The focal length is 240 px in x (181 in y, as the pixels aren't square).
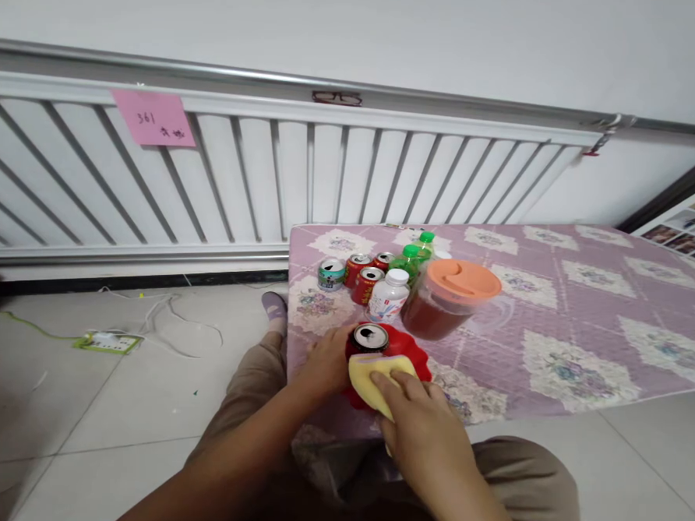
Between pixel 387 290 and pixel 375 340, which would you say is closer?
pixel 375 340

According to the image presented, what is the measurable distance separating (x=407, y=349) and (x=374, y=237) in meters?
0.550

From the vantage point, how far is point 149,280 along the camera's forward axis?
114.4 centimetres

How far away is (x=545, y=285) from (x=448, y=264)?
49.5cm

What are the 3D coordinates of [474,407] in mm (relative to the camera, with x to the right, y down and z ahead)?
(210, 322, 401)

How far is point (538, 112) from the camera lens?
0.817m

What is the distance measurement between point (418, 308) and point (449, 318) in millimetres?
60

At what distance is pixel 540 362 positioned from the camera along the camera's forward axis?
19.23 inches

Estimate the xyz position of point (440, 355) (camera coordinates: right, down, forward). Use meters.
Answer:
(0.185, 0.249, 0.482)

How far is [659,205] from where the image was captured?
123.4 cm

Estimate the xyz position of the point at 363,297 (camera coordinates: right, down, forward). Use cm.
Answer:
(3.5, 10.8, 54.6)

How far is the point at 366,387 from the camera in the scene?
307mm

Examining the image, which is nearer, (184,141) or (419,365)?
(419,365)

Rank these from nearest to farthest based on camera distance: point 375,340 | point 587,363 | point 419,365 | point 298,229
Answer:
1. point 375,340
2. point 419,365
3. point 587,363
4. point 298,229

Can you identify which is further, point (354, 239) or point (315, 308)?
point (354, 239)

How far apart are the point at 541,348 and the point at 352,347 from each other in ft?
1.434

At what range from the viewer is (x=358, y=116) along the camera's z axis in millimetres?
642

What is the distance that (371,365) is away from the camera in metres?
0.328

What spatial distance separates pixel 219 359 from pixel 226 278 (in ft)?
1.583

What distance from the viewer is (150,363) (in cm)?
87.3

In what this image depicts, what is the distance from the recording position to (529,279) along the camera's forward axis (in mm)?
740

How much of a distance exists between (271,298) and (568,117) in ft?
4.569

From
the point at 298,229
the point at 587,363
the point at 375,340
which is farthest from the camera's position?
the point at 298,229
